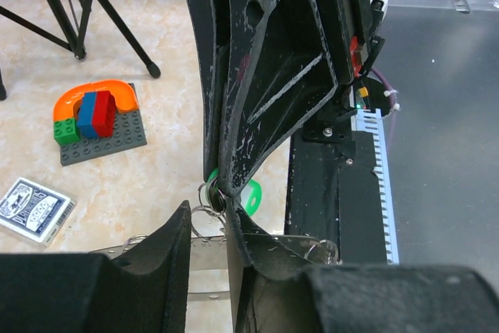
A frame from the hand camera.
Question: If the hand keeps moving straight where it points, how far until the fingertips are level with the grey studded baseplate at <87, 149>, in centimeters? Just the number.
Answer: 22.2

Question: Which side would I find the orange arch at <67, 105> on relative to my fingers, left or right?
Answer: left

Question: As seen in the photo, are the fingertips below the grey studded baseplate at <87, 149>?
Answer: yes

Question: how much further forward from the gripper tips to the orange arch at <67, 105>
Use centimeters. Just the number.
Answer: 28.7

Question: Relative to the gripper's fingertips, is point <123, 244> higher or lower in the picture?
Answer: lower

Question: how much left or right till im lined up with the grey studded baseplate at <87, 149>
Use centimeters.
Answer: left: 18.1

